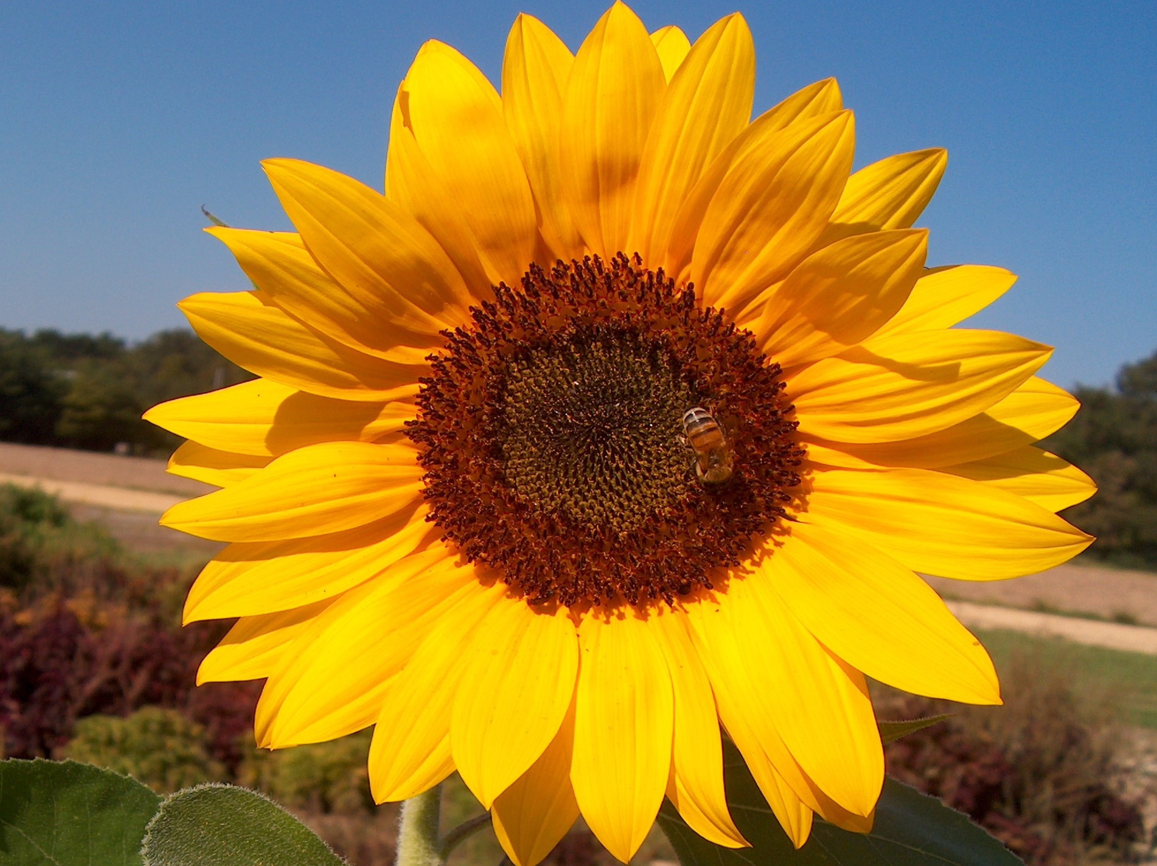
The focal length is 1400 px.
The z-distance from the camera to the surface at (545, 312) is 25 cm.
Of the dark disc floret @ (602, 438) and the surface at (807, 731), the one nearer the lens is the surface at (807, 731).
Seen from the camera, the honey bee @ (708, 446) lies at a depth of 24 cm.
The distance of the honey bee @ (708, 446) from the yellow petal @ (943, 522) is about 4 cm.
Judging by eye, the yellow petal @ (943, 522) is 22 cm from the camera.
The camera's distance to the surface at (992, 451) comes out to 22 cm.
